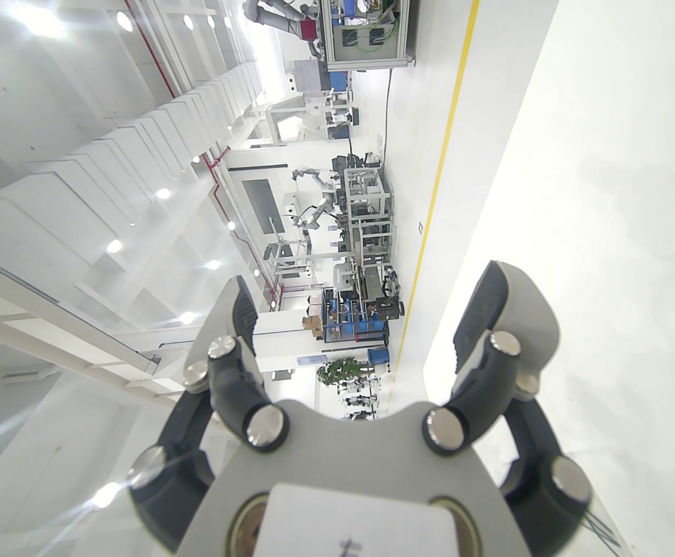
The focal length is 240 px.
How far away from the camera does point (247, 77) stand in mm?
7821

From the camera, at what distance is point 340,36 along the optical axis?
7.750 ft

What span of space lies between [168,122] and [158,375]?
244.85 inches

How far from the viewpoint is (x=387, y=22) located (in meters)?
2.308

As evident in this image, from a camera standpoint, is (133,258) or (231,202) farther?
(231,202)

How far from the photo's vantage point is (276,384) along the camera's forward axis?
27.886 ft

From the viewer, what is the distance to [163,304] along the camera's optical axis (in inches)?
269.44

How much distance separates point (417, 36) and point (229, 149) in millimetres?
7547

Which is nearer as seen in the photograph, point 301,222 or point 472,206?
point 472,206

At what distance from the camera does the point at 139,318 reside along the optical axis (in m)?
6.523

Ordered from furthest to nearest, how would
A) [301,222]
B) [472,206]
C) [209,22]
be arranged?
1. [209,22]
2. [301,222]
3. [472,206]

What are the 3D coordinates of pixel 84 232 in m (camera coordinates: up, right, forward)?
(0.535, -5.234, 4.485)

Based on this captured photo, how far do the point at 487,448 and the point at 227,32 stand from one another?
11062mm

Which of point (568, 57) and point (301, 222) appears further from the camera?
point (301, 222)

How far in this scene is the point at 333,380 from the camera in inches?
254.49

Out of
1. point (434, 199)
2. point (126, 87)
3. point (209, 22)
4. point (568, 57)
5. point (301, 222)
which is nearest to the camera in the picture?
point (568, 57)

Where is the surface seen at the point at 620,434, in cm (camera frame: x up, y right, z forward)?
(-15.2, 22.9, 20.3)

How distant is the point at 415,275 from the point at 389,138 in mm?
2404

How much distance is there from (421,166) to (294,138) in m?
6.759

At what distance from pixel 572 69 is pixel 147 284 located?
8.669 meters

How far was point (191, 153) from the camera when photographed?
6191 mm

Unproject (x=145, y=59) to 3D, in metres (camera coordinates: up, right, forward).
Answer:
(4.997, -5.272, 5.819)

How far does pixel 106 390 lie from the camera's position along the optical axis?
18.901 ft
